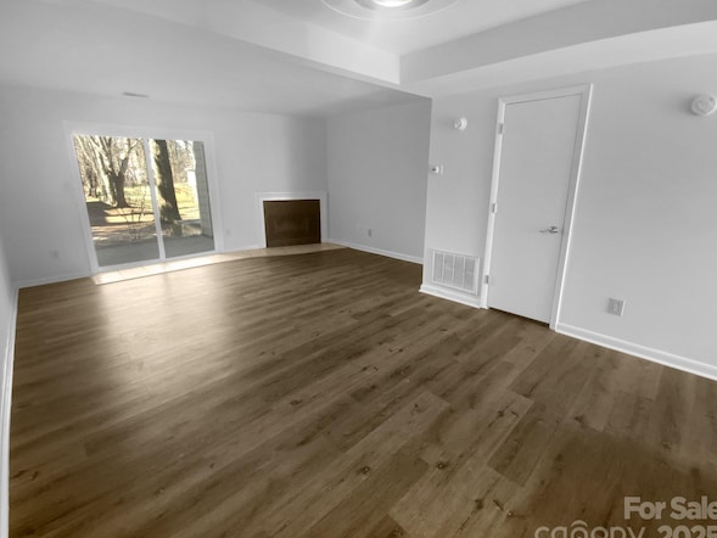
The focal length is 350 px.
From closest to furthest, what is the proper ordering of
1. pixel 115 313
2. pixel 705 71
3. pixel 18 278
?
pixel 705 71
pixel 115 313
pixel 18 278

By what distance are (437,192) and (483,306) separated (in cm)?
138

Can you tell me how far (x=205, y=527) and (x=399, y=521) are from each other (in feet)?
2.67

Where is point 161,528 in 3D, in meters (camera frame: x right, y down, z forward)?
(-0.81, 1.07, 1.43)

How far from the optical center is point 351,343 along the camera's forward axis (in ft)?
9.99

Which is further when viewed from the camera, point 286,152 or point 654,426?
point 286,152

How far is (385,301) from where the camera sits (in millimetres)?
4081

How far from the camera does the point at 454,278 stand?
4086 mm

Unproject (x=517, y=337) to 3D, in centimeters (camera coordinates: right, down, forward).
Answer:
(145, 63, 316)

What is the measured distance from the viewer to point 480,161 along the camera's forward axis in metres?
3.64

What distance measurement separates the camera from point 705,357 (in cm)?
258

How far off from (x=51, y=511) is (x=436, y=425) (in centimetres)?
187

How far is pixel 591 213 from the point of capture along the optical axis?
2.99 metres

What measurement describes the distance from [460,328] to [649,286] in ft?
4.95

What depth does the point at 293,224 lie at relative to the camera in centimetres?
713

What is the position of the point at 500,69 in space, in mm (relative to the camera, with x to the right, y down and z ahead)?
(1144, -1595, 2850)

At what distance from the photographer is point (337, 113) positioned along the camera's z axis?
6.40 metres

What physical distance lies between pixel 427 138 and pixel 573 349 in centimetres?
364

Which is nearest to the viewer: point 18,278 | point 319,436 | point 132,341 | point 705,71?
point 319,436

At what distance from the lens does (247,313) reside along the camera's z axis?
3.72 meters

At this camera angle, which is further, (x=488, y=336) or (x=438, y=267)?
(x=438, y=267)

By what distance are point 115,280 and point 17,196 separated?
1448 mm

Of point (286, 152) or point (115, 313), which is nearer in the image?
point (115, 313)
